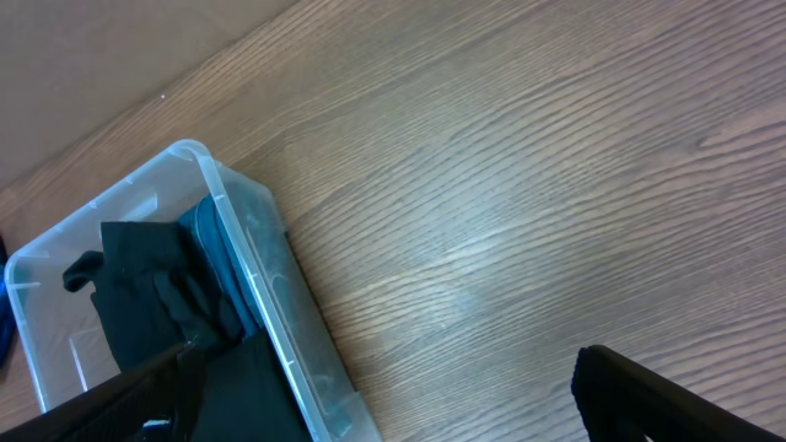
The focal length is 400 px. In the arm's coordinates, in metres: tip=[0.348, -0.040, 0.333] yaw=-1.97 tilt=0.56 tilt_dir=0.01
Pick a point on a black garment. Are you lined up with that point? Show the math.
Black garment: at (162, 307)
Going straight down, the gripper lands at: (469, 278)
Error right in the image ≈ -0.297 m
Error up in the image ≈ -0.027 m
Image right, in the arm's axes = (cos(yaw), sin(yaw)) = (cos(-1.97), sin(-1.97)) = (-0.389, -0.921)
Image up, in the arm's axes = (-sin(yaw), cos(yaw)) = (0.921, -0.389)
Move = error right × image right + error up × image up = -0.297 × (-0.389, -0.921) + (-0.027) × (0.921, -0.389) = (0.091, 0.284) m
New position = tip + move = (0.348, -0.040) + (0.091, 0.284) = (0.439, 0.244) m
Length of the move = √(0.091² + 0.284²) = 0.298 m
Lined up (within 0.02 m)? 0.298 ≥ 0.02, so no
